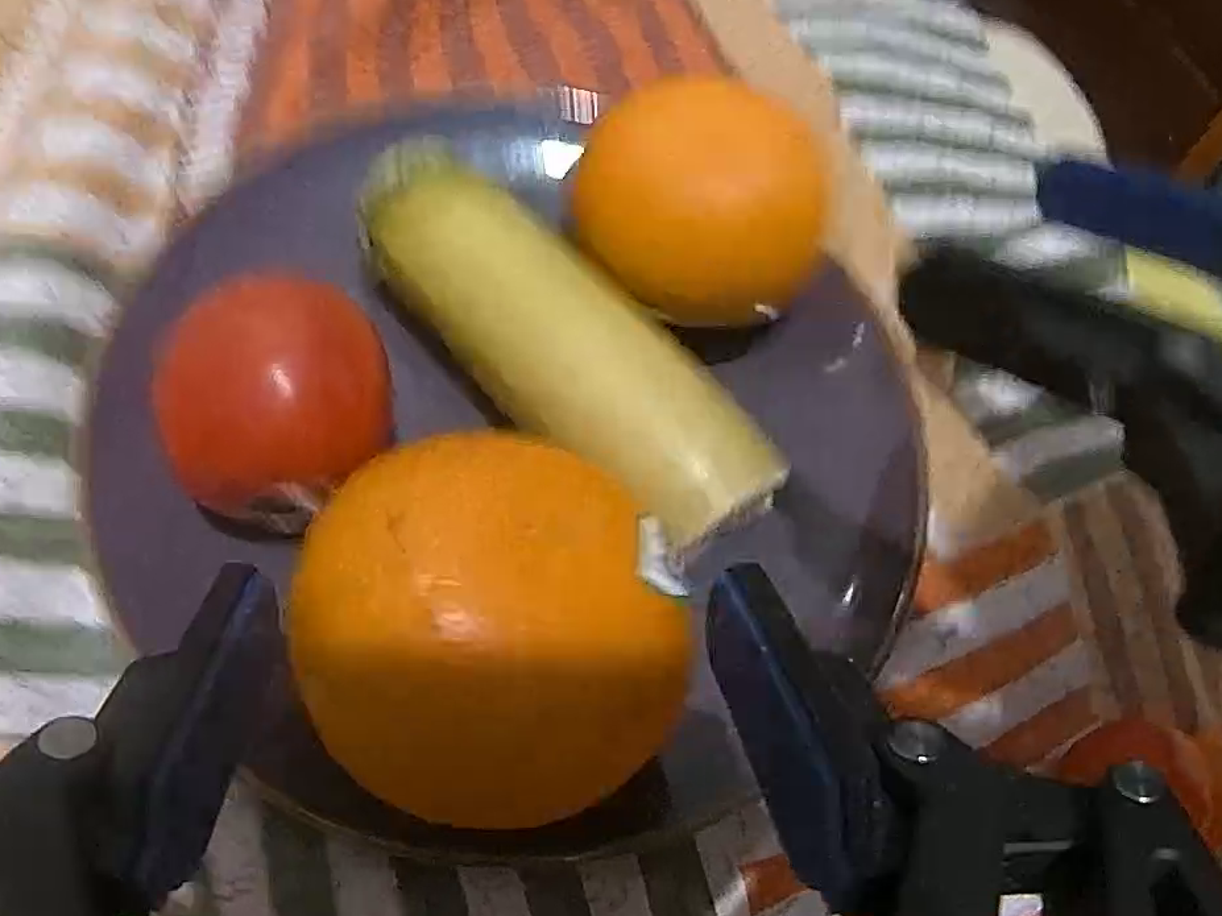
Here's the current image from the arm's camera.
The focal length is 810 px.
**If a card slides sideways across the lens and the half banana is still visible after the tomato at (274, 392) is hidden, which side did the card come from, left or right?**
Left

**Knock the tomato at (274, 392) into the half banana: which way does the half banana go on camera, left or right?**
Right

